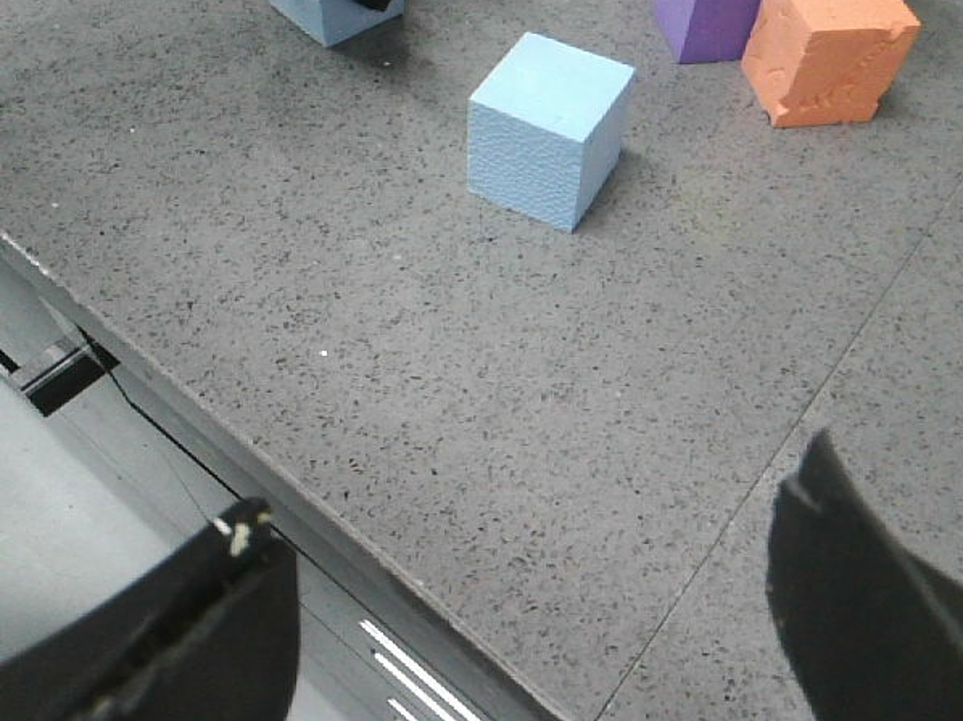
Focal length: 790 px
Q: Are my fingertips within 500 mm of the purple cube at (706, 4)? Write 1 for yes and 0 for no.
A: 1
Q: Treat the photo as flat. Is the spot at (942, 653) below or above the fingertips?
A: below
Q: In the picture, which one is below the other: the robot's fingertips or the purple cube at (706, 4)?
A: the robot's fingertips
